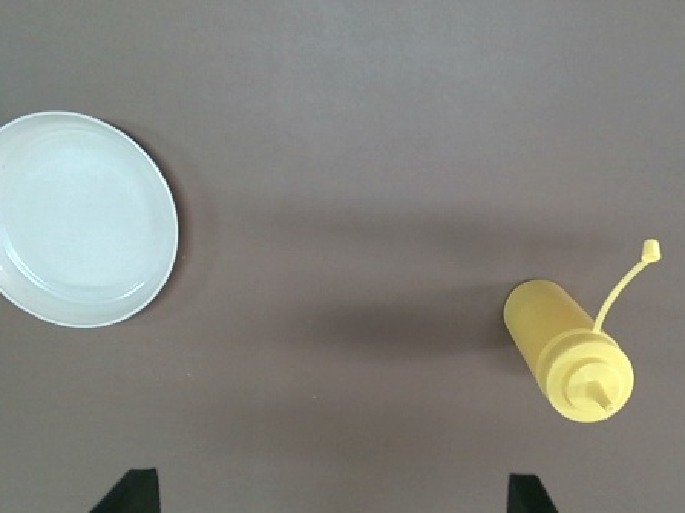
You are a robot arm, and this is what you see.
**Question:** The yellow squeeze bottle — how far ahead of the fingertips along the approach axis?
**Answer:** 158 millimeters

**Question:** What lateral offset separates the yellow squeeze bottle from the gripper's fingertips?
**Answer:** 123 millimeters right

